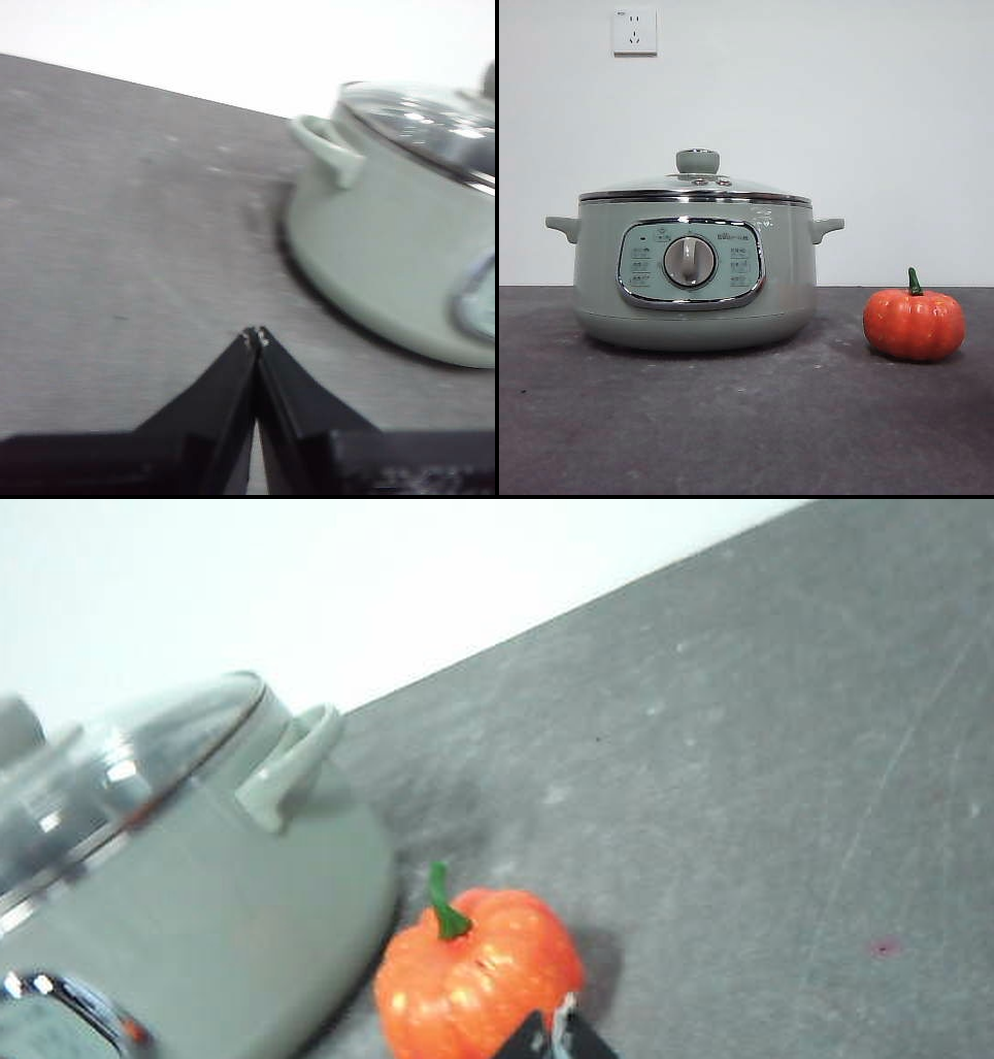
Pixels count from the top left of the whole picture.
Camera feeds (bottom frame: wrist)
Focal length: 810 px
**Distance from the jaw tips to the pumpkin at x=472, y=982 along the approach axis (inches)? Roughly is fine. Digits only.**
6

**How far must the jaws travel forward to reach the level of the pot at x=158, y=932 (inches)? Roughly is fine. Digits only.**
7

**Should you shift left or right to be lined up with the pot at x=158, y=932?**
left

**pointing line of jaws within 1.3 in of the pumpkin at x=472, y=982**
no

